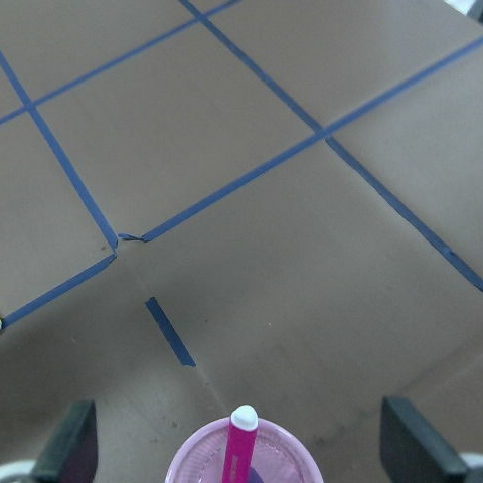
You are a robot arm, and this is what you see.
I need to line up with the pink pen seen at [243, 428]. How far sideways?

Right by 1.0 cm.

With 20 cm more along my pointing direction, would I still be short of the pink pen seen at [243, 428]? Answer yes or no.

No.

